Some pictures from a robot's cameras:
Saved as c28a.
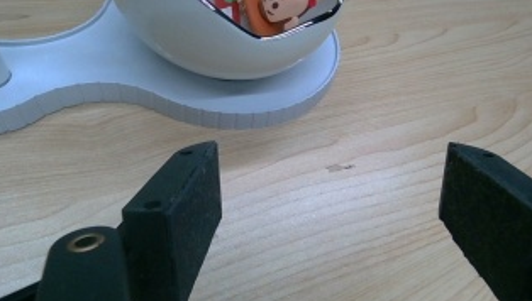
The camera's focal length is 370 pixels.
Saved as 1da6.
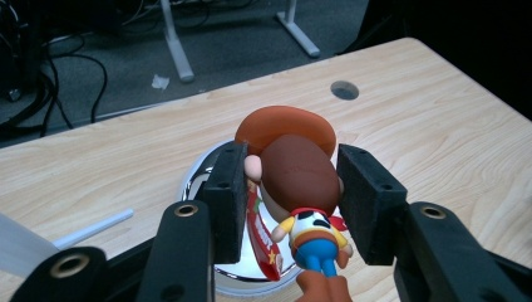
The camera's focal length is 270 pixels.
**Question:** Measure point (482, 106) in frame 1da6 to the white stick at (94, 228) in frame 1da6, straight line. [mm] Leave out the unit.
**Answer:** 582

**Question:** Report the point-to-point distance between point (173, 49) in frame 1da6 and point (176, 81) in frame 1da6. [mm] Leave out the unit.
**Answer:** 207

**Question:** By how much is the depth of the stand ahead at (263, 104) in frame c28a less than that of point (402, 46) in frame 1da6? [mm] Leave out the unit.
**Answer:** 328

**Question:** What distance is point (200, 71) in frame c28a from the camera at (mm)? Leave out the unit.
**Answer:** 204

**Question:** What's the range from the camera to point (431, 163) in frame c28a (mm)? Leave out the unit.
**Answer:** 243

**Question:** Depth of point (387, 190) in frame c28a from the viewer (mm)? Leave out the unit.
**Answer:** 224

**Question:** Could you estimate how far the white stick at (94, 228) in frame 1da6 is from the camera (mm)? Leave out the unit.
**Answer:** 178

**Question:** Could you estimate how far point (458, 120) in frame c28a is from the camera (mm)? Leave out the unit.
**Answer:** 273

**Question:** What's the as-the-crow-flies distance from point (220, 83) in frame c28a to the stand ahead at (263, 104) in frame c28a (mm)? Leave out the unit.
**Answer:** 30

